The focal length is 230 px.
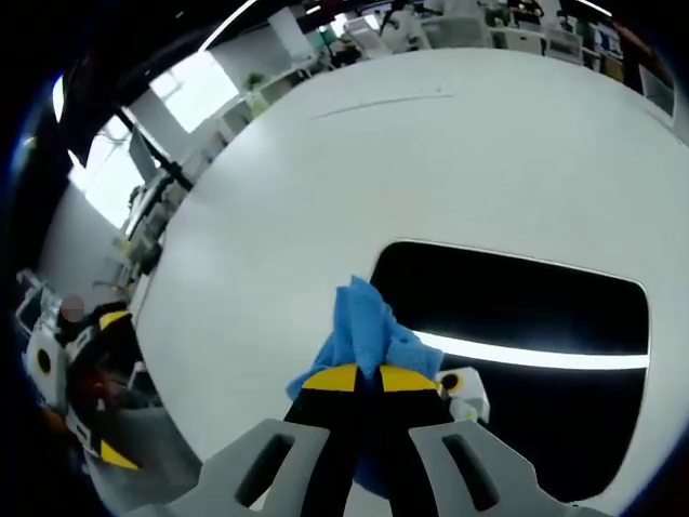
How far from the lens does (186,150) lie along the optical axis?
348.1cm

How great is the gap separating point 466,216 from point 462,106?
21.8 centimetres

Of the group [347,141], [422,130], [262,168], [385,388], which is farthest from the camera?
[262,168]

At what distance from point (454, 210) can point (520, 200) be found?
61 mm

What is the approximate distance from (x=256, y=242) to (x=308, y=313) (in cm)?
12.5

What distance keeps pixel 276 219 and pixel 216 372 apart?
7.31 inches

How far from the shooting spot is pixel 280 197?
28.4 cm

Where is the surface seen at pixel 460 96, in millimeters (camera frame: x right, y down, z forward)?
(179, -260, 261)

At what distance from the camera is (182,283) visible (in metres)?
0.31

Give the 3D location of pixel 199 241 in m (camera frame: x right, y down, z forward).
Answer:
(-0.257, -0.031, 0.346)

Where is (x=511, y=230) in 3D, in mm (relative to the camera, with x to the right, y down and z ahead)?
(123, -21, 136)

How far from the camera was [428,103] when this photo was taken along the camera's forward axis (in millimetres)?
278

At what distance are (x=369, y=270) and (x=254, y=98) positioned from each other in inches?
161.72

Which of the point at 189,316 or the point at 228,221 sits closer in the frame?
the point at 189,316

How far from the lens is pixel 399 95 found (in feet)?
1.08

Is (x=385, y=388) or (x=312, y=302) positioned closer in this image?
(x=385, y=388)

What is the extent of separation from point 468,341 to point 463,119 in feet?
0.88

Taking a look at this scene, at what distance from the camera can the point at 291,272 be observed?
205mm

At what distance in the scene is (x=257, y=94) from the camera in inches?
111.55

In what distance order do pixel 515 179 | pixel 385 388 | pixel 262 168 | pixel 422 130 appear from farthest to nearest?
pixel 262 168 → pixel 422 130 → pixel 515 179 → pixel 385 388

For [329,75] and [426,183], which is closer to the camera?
[426,183]

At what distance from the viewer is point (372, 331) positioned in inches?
4.53

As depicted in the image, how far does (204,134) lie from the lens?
3649mm
